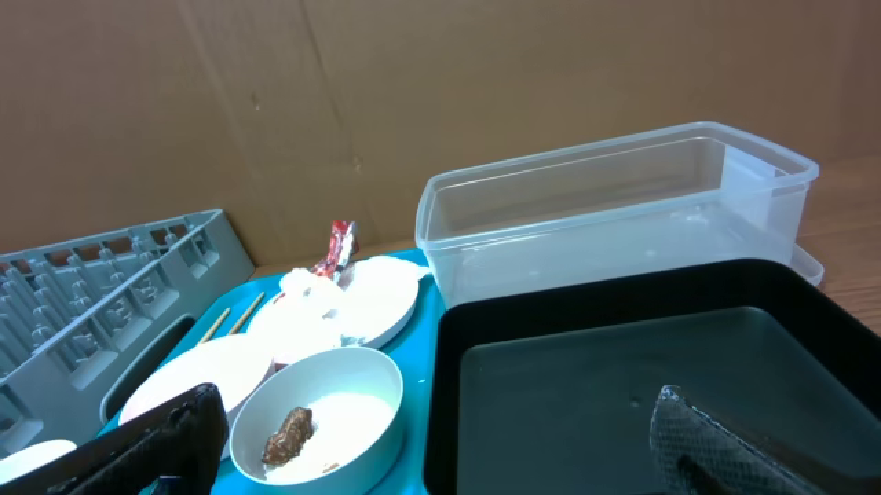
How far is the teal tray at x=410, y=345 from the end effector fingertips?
32.4 cm

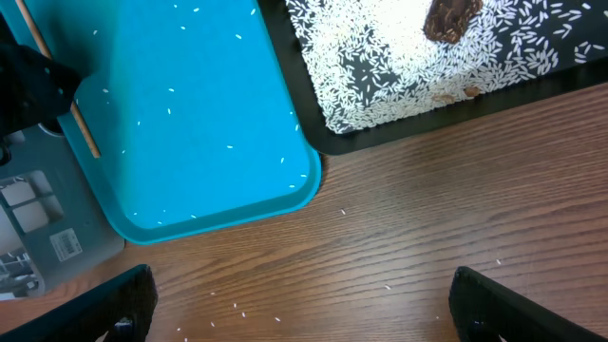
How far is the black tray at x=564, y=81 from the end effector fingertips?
24.2 cm

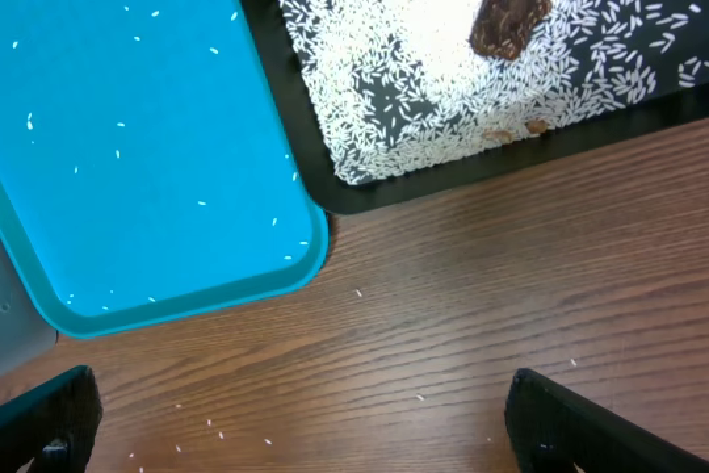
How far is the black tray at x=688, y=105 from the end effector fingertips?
24.8 cm

